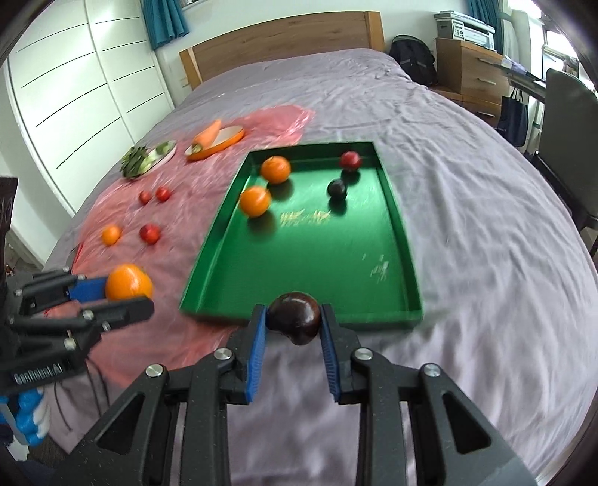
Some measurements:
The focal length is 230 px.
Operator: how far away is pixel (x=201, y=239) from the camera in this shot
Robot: approx. 29.9 centimeters
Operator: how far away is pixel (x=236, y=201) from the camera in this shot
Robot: approx. 33.4 centimeters
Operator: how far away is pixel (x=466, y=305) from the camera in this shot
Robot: approx. 16.5 centimeters
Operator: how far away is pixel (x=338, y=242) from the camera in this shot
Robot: approx. 25.5 centimeters
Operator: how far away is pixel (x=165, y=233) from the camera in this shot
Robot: approx. 33.0 centimeters
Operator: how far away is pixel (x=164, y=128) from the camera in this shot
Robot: approx. 88.9 centimeters
